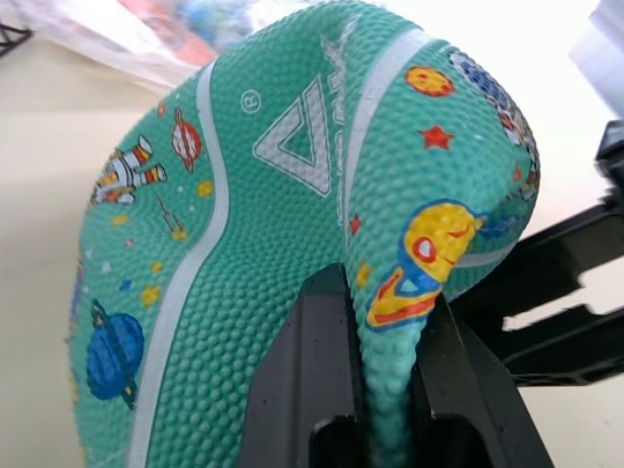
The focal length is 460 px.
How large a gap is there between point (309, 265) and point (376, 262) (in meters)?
0.045

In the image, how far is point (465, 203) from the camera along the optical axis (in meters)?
0.069

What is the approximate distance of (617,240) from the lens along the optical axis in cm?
11.9

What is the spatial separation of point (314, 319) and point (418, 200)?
0.91 inches

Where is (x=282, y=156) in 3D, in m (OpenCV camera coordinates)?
(-0.008, -0.020, 0.121)

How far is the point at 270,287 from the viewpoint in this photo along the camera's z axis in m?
0.106

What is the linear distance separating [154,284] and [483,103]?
3.25 inches

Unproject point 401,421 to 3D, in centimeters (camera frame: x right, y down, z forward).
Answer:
(1.2, 2.5, 6.0)

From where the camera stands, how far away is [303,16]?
11.5 cm

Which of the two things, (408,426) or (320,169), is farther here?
(320,169)

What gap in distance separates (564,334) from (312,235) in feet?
0.226

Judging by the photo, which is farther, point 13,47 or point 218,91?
point 13,47

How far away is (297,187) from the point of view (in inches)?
4.71

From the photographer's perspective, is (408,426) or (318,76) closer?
(408,426)

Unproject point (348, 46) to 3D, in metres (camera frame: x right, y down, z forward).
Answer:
(0.008, -0.040, 0.098)

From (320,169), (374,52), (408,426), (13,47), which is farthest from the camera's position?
(13,47)

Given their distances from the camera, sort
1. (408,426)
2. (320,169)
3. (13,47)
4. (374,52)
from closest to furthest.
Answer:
(408,426) < (374,52) < (320,169) < (13,47)

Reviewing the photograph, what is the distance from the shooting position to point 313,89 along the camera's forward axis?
0.377ft

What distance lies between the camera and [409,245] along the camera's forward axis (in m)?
0.065

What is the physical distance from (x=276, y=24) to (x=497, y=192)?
77 mm

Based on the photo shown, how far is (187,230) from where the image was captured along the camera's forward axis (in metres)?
0.125

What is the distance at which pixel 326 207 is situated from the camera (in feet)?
0.376
